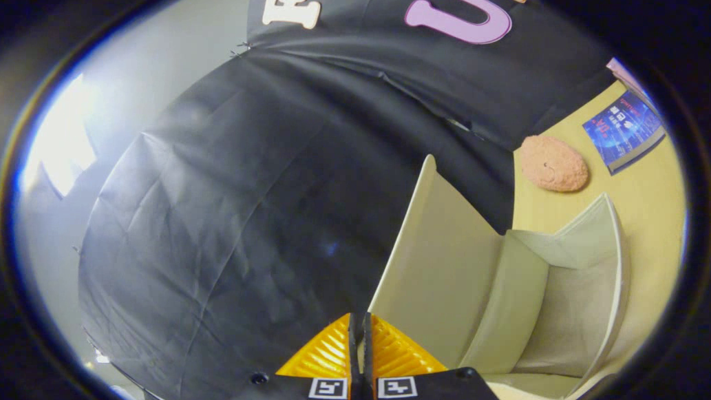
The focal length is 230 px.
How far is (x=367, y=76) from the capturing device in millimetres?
764

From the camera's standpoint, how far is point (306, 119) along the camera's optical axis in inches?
26.33

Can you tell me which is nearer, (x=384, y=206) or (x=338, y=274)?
(x=338, y=274)

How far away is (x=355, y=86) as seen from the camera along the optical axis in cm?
74.8

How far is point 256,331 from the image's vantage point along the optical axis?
44.2 cm

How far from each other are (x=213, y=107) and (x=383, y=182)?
0.670 meters

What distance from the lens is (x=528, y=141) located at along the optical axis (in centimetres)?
43.2

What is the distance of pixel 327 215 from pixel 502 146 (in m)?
0.762

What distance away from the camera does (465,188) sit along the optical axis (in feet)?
2.490

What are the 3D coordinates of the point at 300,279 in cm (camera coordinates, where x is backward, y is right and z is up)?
(-50.7, -13.6, -21.9)

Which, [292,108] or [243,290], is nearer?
[243,290]

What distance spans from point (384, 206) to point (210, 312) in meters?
0.592

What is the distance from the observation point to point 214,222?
1.741 feet

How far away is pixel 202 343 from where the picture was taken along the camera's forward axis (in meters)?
0.393

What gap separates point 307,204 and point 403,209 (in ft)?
0.865

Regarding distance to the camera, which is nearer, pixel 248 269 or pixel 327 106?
pixel 248 269

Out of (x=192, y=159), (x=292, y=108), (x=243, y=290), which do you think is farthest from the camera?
(x=292, y=108)

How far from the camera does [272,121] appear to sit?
0.648 metres

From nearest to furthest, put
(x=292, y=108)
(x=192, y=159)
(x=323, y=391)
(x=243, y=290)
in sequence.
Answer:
(x=323, y=391), (x=243, y=290), (x=192, y=159), (x=292, y=108)

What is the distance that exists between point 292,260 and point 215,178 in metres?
0.355

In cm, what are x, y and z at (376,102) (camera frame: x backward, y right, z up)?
(-74.2, 7.3, 40.6)

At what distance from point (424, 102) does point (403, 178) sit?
39.6cm

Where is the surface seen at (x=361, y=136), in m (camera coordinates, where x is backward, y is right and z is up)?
(-0.677, 0.018, 0.226)
